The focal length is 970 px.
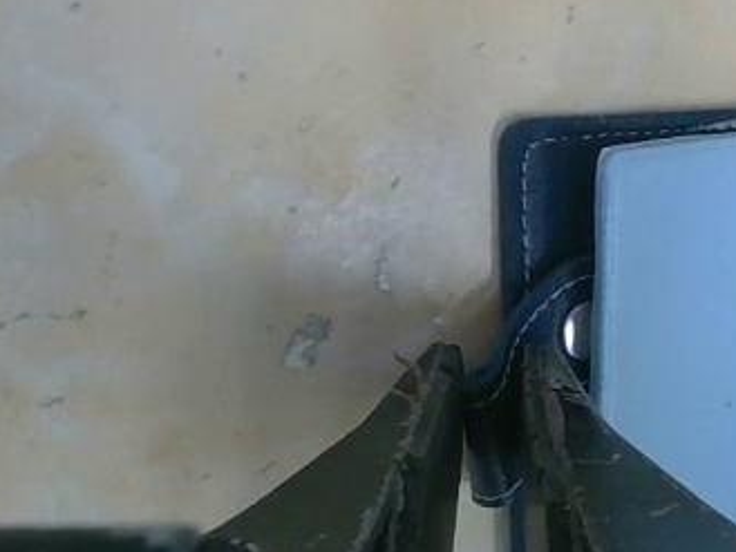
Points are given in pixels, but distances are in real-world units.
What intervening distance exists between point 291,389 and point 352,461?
41 millimetres

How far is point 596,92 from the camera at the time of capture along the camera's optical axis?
0.472 feet

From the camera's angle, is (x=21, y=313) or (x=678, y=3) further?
(x=678, y=3)

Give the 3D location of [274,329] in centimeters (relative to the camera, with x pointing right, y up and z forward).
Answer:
(-1.2, -0.7, 13.5)

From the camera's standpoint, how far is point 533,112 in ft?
0.46

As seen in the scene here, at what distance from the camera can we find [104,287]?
127mm

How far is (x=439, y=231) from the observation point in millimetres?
140

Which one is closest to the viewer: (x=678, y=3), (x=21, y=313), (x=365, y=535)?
(x=365, y=535)

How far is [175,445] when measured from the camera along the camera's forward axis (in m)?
0.13

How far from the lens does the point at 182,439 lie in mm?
134

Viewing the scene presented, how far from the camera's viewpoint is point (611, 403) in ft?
0.50

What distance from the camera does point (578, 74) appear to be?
142mm

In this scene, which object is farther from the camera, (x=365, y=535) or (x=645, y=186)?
(x=645, y=186)

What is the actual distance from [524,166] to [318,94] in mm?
33

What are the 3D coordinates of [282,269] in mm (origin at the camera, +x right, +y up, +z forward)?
(-11, 1, 134)

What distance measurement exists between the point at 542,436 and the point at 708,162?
0.07 meters

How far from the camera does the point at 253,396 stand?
0.448ft

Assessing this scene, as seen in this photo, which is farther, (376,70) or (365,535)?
(376,70)

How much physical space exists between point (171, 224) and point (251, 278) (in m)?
0.01

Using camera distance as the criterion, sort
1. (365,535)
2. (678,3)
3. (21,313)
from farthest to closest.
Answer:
(678,3)
(21,313)
(365,535)

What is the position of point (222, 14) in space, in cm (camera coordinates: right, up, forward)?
(-1.8, 3.3, 12.5)

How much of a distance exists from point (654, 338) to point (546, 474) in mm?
66

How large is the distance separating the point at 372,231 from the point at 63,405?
46 millimetres
